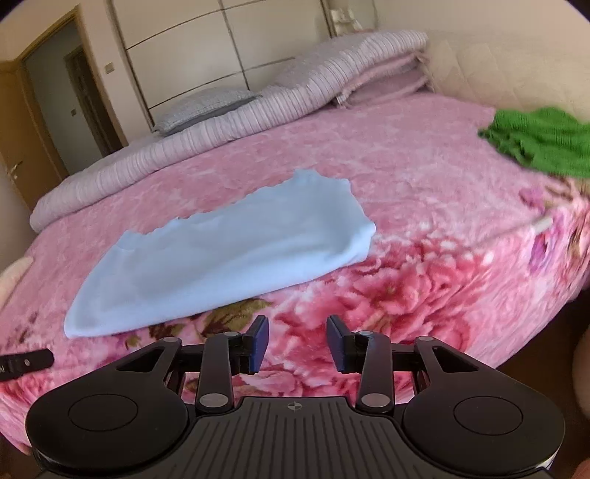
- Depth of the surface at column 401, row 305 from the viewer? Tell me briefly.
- Depth: 24.8 centimetres.
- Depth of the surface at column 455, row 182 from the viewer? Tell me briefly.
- Depth: 37.0 centimetres.
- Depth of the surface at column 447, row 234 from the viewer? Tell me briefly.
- Depth: 29.0 centimetres.
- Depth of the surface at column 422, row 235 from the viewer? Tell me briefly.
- Depth: 30.0 centimetres.
